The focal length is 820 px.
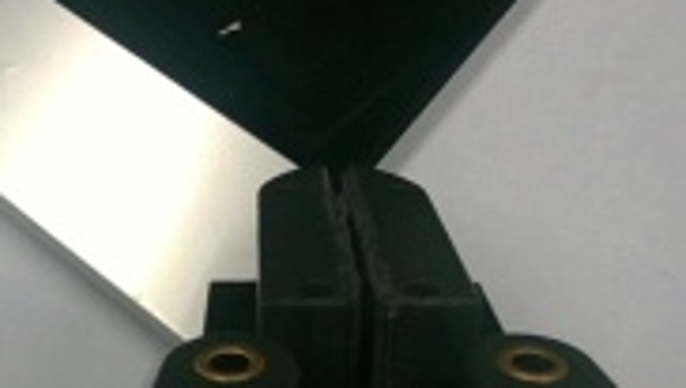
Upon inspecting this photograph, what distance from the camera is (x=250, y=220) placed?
115mm

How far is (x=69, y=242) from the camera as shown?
0.368 feet

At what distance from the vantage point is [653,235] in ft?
0.393

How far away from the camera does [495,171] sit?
12.3 centimetres

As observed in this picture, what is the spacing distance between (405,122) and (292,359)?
0.057m

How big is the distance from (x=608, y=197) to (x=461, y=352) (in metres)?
0.053

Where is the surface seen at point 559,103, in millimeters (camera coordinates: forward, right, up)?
(130, 33, 13)

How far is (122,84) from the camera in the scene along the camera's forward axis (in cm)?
12.5

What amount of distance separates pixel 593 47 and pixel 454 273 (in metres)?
0.067

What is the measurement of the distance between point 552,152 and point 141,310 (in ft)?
0.211

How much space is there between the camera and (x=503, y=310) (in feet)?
0.367

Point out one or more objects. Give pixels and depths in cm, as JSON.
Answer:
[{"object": "silver strip", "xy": [54, 107], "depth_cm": 12.2}]

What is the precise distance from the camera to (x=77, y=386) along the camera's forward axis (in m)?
0.102

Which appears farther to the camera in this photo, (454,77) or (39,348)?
(454,77)

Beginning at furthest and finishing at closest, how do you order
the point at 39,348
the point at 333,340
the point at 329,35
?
1. the point at 329,35
2. the point at 39,348
3. the point at 333,340

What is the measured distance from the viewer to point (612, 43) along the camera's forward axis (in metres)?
0.136

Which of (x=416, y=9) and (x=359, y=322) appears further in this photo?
(x=416, y=9)

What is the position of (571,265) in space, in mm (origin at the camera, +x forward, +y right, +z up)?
(116, 32, -10)
